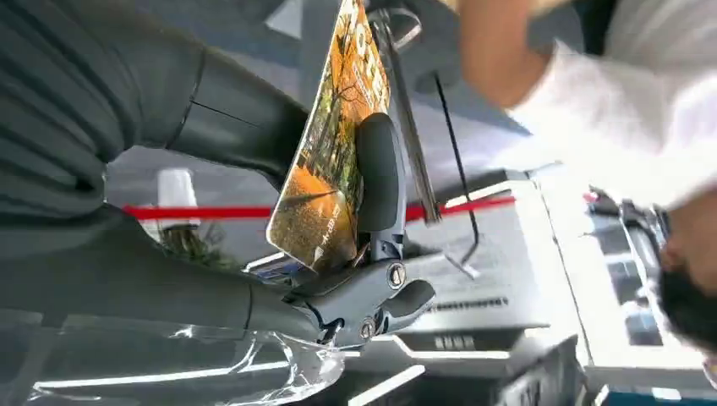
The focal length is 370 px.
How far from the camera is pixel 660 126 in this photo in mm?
484

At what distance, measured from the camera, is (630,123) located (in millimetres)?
484

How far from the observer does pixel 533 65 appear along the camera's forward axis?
0.469 m

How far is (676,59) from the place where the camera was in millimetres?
506

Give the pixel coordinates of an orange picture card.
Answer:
(325, 169)

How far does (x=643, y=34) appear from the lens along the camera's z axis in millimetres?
552

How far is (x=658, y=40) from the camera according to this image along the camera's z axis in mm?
530

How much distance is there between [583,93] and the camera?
47.1cm
